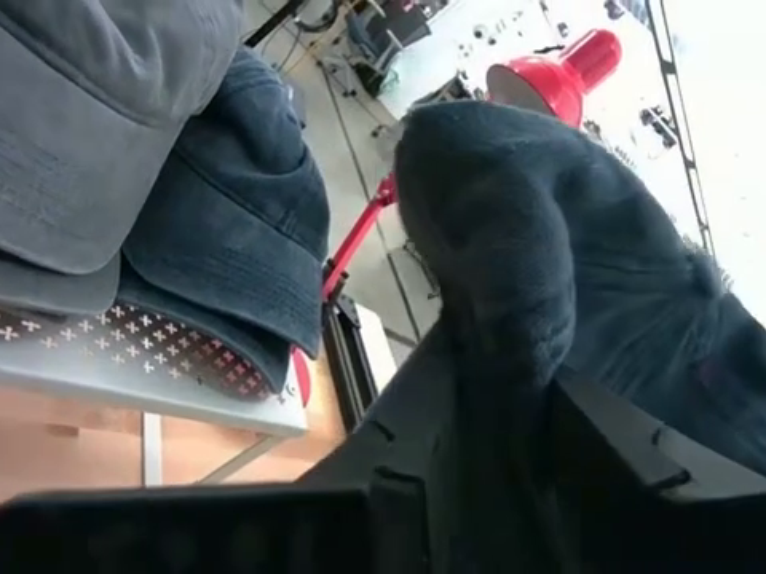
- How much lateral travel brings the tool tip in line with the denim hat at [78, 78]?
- left by 0.168 m
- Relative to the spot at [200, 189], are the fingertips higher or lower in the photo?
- lower
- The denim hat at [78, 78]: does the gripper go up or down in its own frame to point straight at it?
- up
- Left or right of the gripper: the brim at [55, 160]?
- left
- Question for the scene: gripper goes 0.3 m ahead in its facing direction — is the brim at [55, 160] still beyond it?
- no
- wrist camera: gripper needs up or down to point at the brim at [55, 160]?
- up
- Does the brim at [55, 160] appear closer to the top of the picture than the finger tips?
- yes
